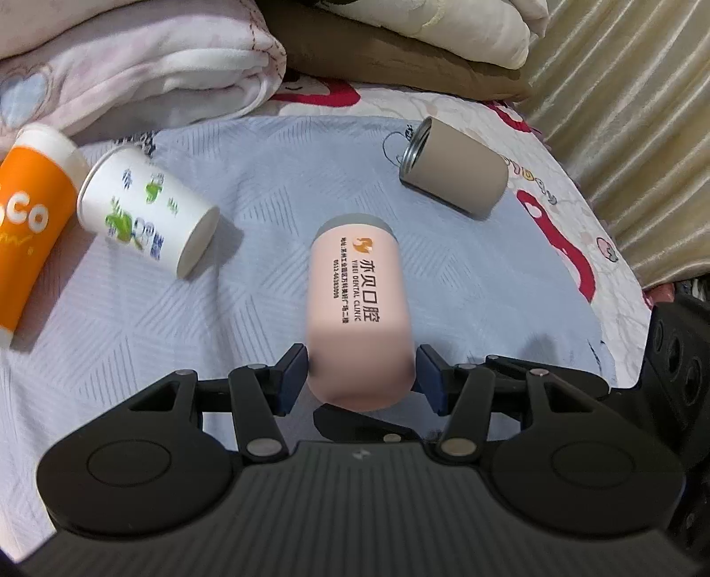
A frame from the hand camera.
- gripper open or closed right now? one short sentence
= The gripper is partly open, with its fingers apart on either side of the pink container.
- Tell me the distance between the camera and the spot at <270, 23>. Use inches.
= 13.1
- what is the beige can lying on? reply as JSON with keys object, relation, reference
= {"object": "beige can", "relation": "on", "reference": "pale blue cloth"}
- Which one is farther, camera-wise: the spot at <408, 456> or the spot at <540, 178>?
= spot at <540, 178>
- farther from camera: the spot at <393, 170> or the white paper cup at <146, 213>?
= spot at <393, 170>
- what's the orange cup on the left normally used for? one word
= Drinking
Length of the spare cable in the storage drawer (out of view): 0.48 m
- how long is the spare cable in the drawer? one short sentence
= The spare cable is 0.48 m long.
